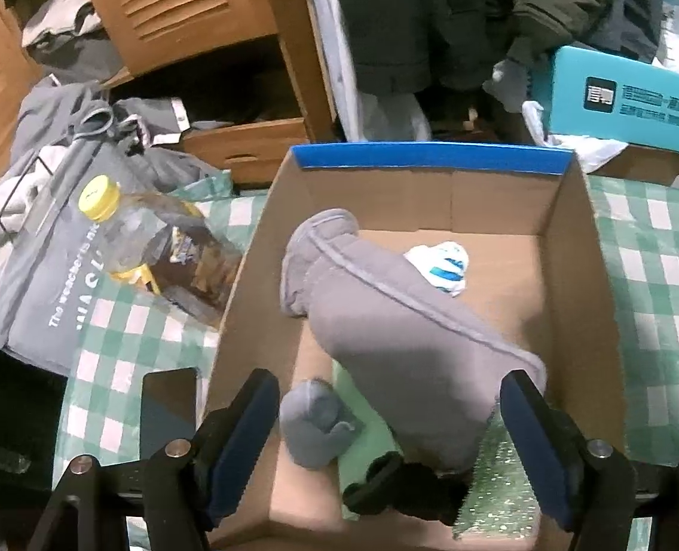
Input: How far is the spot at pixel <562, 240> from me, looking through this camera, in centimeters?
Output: 25.5 cm
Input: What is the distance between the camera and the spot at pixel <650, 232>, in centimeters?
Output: 28.3 cm
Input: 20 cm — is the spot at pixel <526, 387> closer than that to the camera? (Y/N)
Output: Y
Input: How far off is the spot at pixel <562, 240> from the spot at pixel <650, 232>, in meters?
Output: 0.152 m
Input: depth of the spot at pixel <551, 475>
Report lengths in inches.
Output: 2.5 in
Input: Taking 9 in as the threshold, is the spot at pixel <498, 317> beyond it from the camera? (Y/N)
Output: Y
